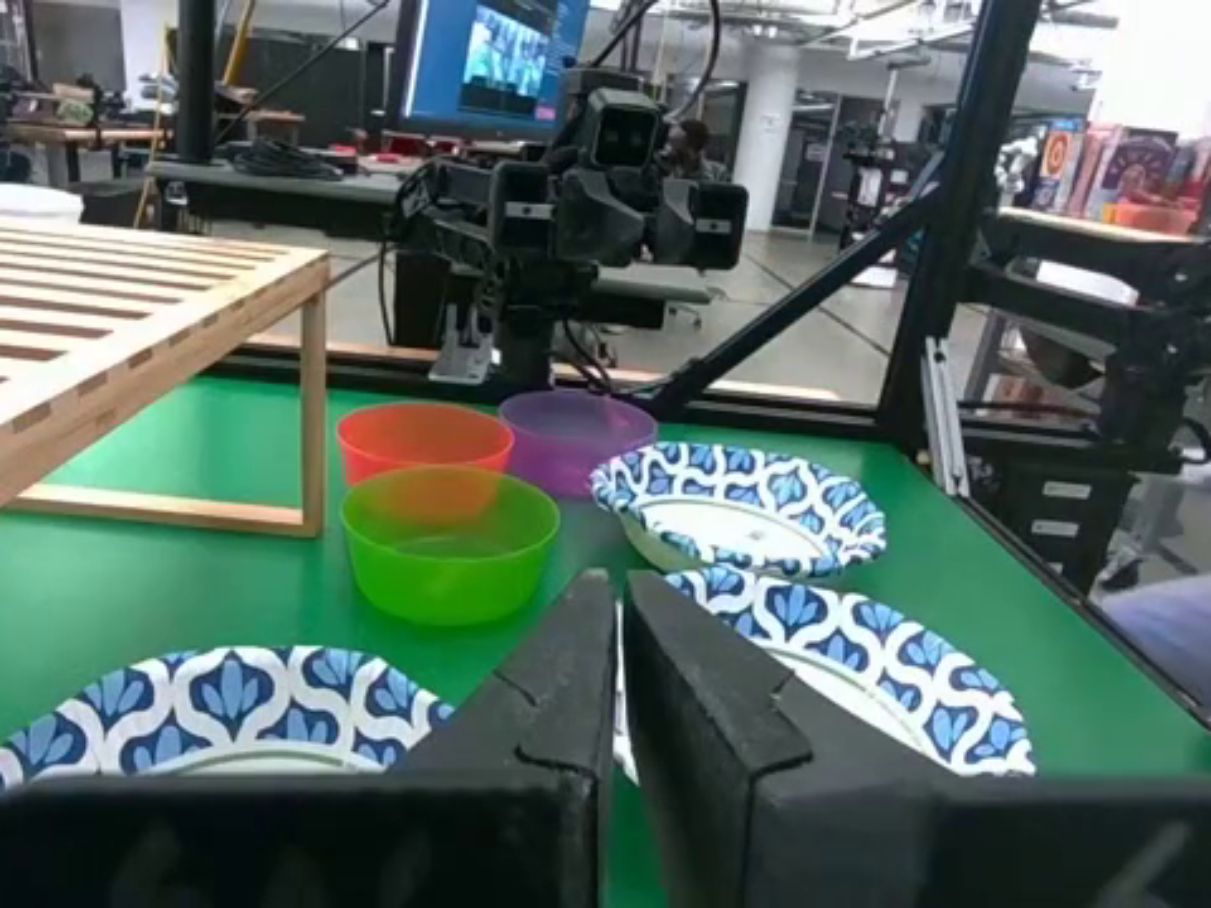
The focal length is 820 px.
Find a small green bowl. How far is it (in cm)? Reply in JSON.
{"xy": [450, 525], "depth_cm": 50.1}
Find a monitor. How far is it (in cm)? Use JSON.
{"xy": [483, 49], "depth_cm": 109.3}
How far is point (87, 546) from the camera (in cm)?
45.3
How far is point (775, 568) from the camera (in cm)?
42.7
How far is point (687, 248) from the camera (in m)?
0.522
